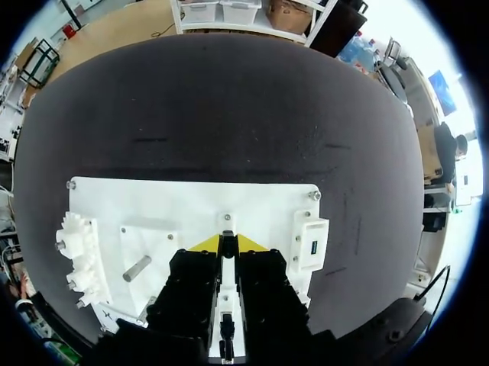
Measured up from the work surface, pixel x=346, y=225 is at 0 inches.
